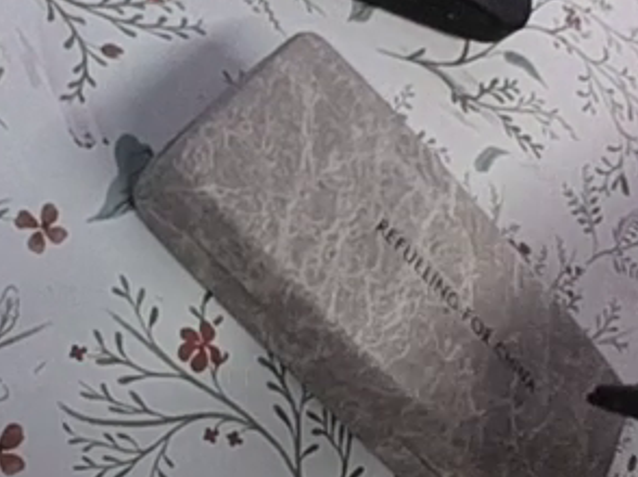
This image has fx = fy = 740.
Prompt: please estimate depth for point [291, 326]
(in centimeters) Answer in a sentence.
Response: The z-distance from the camera to point [291, 326] is 17.4 cm.

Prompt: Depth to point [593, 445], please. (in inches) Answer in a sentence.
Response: The distance between the lens and point [593, 445] is 8.2 in.

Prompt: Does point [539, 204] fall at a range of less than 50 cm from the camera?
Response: yes

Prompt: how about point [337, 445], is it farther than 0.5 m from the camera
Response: no

